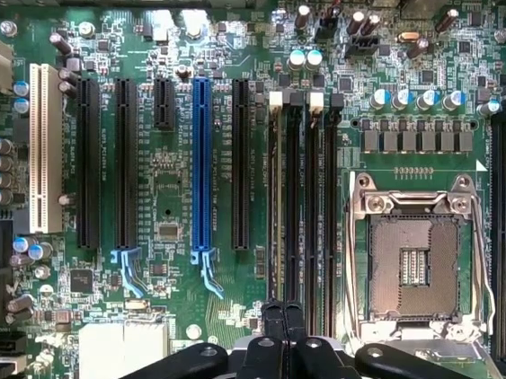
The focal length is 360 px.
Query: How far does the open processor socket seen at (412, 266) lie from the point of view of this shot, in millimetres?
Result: 194 millimetres.
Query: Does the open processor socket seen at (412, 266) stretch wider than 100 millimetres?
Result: No.
